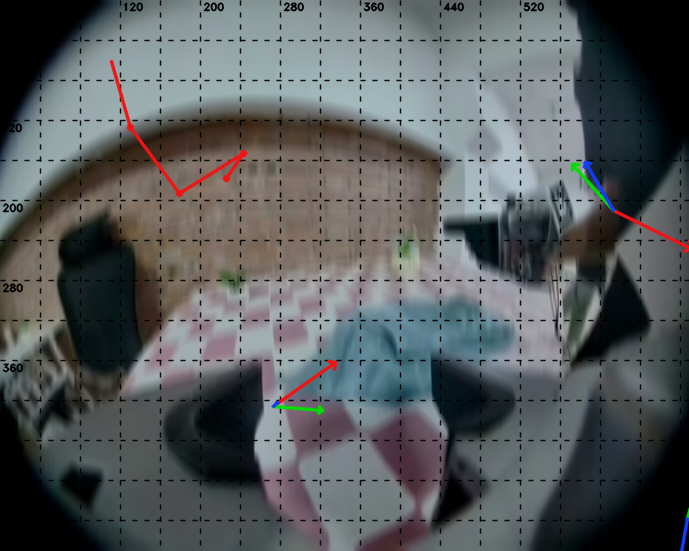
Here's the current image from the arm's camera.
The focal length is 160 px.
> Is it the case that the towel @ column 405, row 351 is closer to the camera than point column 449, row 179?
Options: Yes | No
Yes
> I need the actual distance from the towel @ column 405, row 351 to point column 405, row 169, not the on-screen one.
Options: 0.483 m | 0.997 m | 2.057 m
0.997 m
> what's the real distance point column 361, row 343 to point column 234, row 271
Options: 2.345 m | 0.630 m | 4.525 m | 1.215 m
0.630 m
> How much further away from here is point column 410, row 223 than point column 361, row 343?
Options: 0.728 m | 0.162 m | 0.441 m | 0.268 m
0.728 m
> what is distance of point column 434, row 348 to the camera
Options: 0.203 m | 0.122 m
0.203 m
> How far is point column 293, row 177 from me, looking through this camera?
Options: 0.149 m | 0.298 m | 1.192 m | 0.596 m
0.596 m
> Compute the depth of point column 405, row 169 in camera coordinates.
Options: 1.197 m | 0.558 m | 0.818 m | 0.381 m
0.818 m
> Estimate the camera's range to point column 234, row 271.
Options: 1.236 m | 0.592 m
0.592 m
